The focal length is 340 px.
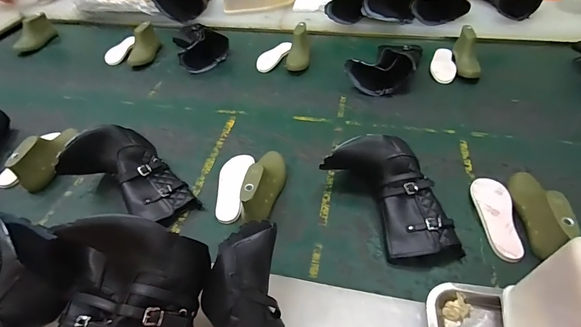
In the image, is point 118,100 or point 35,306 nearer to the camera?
point 35,306

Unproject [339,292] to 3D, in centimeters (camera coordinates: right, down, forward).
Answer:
(6.8, 18.0, 47.9)

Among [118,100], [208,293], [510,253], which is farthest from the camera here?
[118,100]

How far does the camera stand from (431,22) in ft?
3.39

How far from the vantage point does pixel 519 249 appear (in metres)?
0.55

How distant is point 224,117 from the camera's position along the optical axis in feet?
2.82

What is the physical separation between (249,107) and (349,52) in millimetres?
397

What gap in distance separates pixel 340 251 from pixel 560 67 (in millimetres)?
870

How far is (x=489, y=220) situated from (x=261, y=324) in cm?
43.2

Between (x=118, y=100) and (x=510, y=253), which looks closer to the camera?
(x=510, y=253)

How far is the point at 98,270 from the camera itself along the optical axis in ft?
1.41

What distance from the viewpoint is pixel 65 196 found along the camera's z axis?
70.7 cm

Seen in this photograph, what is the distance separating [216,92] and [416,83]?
21.15 inches

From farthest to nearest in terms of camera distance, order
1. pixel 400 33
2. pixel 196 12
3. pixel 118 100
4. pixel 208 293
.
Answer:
pixel 196 12 > pixel 400 33 > pixel 118 100 > pixel 208 293

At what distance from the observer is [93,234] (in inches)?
15.19

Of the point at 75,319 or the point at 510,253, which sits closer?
the point at 75,319

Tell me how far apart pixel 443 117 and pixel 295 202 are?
1.407 feet

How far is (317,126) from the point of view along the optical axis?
2.670 ft

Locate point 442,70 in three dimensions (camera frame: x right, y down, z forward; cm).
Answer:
(41.3, -25.2, 93.2)

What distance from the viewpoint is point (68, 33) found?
124.2cm

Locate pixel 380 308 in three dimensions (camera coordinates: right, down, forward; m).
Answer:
(0.121, 0.195, 0.462)

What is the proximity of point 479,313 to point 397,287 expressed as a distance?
11.1cm

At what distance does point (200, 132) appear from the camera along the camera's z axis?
2.723ft
